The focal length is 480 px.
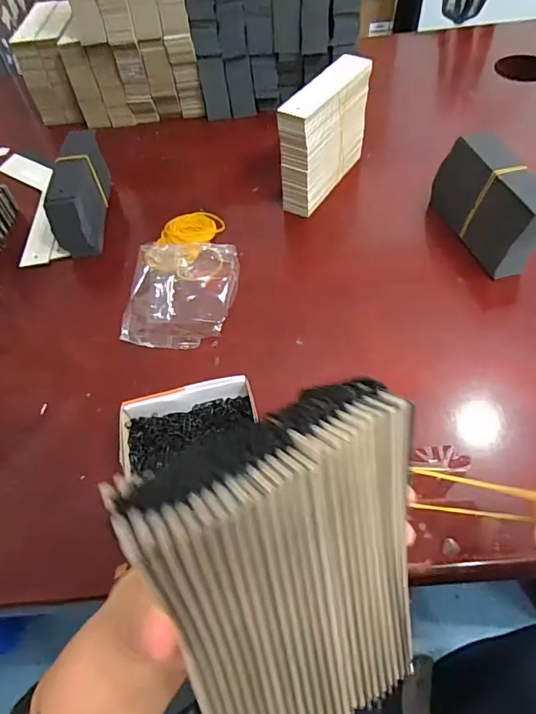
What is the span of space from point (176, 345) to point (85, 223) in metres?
0.17

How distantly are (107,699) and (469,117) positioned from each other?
1272 millimetres

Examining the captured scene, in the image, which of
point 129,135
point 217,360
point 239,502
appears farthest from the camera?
point 129,135

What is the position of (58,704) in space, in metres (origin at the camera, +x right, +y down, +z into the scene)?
(-0.098, 0.164, 0.224)

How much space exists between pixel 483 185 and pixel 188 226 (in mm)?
291

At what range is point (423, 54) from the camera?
113.0 centimetres

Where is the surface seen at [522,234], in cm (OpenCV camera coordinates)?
(21.9, -10.5, 40.9)

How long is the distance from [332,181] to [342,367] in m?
0.24

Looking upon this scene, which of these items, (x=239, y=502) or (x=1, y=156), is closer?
(x=239, y=502)

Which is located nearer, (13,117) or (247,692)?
(247,692)

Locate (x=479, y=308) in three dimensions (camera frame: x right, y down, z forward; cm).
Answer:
(19.1, -4.4, 42.9)

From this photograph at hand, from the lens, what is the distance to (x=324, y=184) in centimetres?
51.3

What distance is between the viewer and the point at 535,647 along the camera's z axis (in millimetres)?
490

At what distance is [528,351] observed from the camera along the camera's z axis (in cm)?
40.4

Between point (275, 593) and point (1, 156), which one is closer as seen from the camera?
point (275, 593)

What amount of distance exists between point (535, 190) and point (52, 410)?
0.56m

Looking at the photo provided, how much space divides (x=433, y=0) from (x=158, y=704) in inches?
51.68

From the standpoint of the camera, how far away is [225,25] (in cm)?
56.7

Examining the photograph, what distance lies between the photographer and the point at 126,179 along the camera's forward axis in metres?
0.66

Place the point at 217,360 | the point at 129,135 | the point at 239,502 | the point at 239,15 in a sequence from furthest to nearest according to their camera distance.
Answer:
1. the point at 129,135
2. the point at 239,15
3. the point at 217,360
4. the point at 239,502

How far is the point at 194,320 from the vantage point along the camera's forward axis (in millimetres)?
423

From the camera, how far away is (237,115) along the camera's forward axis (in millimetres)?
647

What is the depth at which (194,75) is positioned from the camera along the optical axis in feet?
1.99
